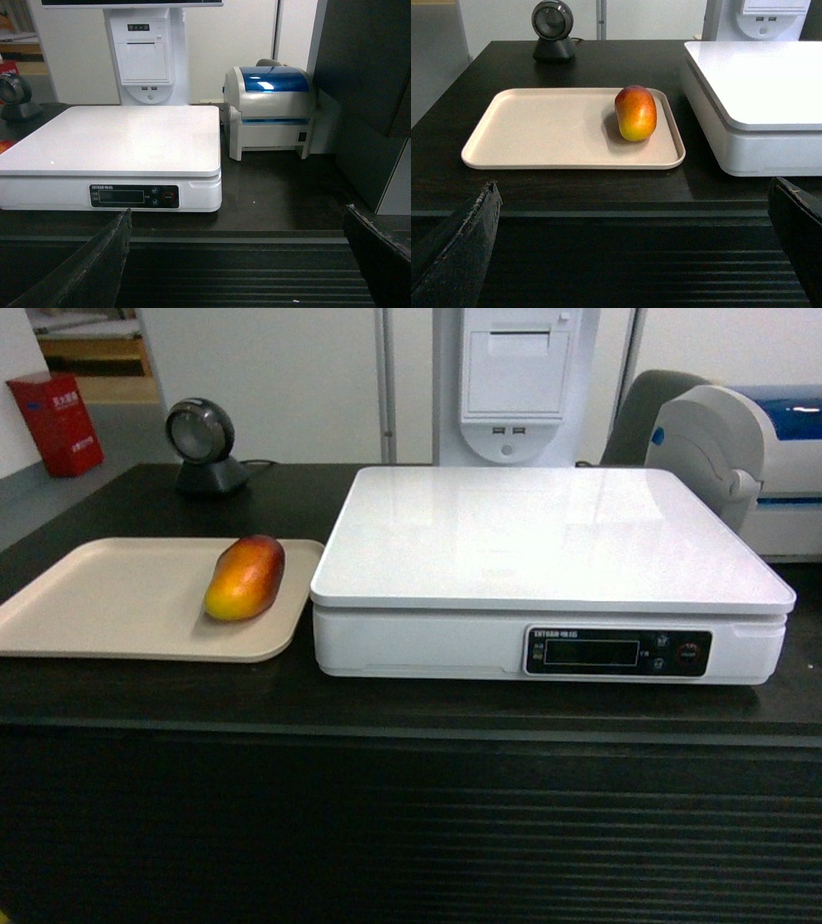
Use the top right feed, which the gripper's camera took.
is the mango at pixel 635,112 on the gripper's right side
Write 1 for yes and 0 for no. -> 1
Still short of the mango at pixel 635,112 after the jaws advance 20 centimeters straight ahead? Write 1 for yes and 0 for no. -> 1
